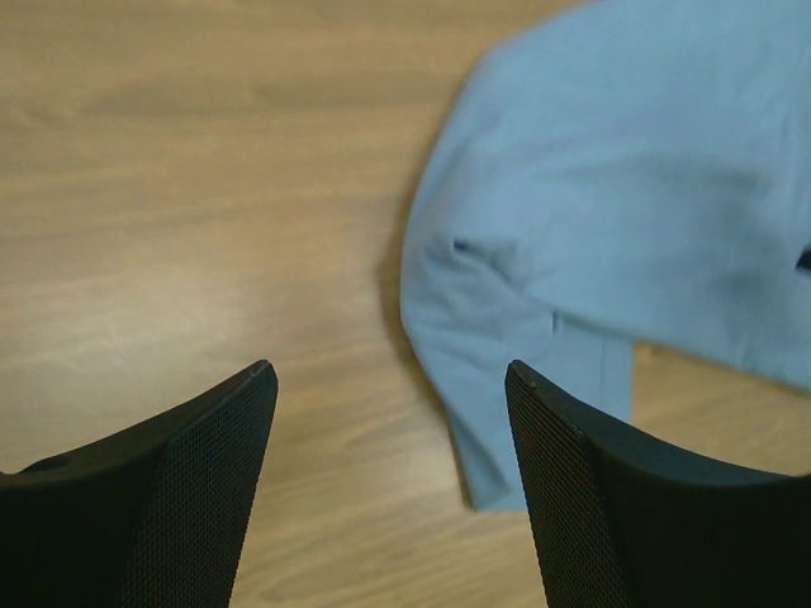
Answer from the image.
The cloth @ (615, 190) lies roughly 27.3 centimeters from the fingertips.
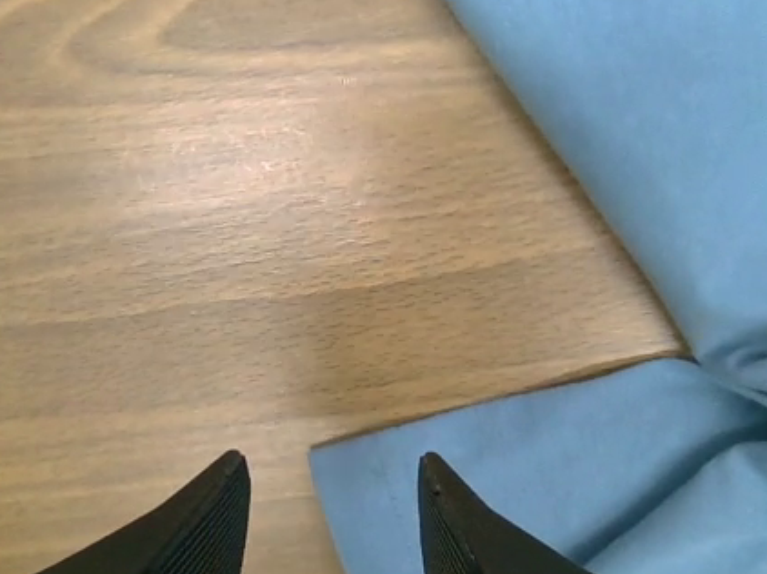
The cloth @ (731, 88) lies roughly 12.4 centimeters from the fingertips.
